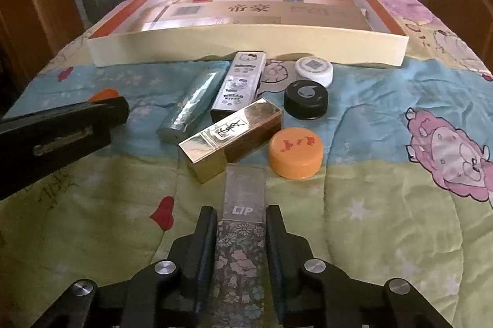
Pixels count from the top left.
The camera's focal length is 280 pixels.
Is the gold box @ 231,138 less than 1.1 cm wide?
No.
Compared with 1 cm, is the orange lid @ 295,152 wider?
Yes.
the move from the orange lid @ 295,152 to the gold box @ 231,138 in camera left/right, up/down, forward/back? Use centimetres. A rough figure will do.
Left by 3 cm, up by 1 cm, forward by 0 cm.
